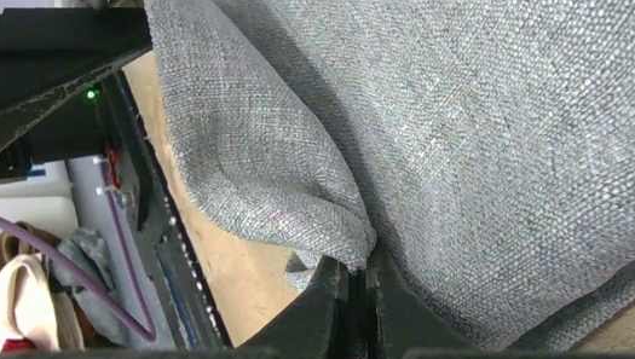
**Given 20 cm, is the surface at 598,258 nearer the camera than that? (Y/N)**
Y.

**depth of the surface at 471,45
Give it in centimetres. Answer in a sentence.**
The distance between the lens and the surface at 471,45 is 10.6 cm.

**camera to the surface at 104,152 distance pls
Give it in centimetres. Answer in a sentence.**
From the lens, the surface at 104,152 is about 45.7 cm away.

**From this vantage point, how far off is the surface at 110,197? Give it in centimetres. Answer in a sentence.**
The estimated depth of the surface at 110,197 from the camera is 54.8 cm.

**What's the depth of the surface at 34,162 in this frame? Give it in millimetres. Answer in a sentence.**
The camera sees the surface at 34,162 at a depth of 426 mm.

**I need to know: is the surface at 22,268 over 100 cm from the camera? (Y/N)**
N.

